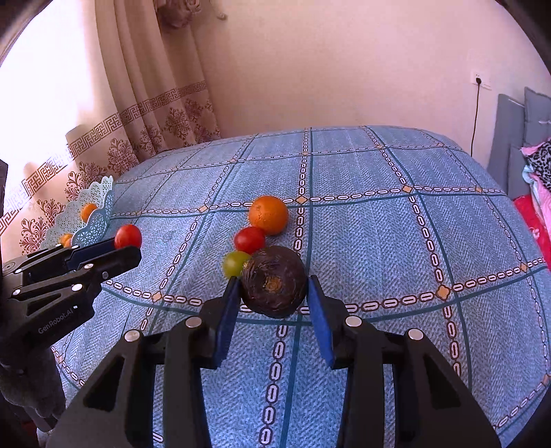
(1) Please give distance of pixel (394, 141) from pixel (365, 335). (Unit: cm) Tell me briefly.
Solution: approx 35.8 cm
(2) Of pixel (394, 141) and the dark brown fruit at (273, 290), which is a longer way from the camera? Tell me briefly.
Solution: Pixel (394, 141) is further away.
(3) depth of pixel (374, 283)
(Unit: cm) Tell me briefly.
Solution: 14.7 cm, roughly.
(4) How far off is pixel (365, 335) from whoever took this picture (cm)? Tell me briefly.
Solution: I'd say 6.8 cm.
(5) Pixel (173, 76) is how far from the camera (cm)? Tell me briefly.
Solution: Pixel (173, 76) sits about 58.2 cm away.
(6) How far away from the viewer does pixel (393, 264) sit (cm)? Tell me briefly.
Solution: 15.4 cm from the camera.
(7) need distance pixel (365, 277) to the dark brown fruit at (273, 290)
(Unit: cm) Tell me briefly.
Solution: ~8.4 cm
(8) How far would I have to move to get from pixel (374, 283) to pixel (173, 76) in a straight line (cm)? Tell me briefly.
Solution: Close to 87.8 cm.
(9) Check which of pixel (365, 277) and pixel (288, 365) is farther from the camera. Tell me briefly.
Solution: Pixel (365, 277), I'd say.
